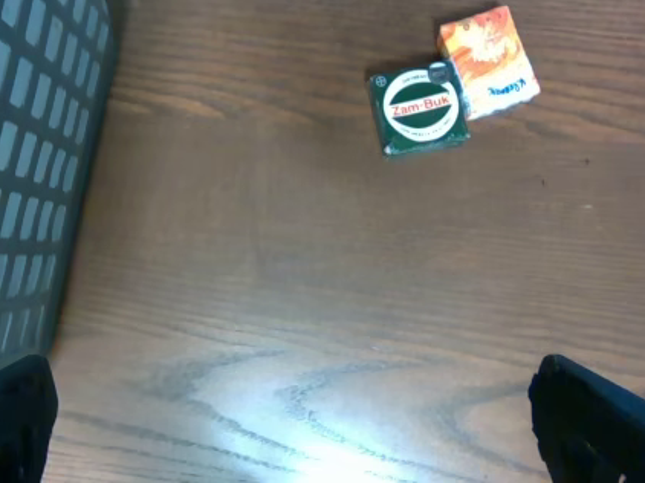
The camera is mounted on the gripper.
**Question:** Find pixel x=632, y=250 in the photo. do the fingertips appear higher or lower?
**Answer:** The fingertips are lower in the photo.

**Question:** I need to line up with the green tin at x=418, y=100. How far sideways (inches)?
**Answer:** 3.8 in to the right to line up with the green tin at x=418, y=100.

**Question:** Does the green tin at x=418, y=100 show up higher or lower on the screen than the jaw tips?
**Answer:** In the picture, the green tin at x=418, y=100 appears higher than the jaw tips.

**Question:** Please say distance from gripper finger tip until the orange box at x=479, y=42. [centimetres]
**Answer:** 35.2 cm, roughly.

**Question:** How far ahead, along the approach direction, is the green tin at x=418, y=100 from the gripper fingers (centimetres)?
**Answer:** About 30.2 cm, forward only.

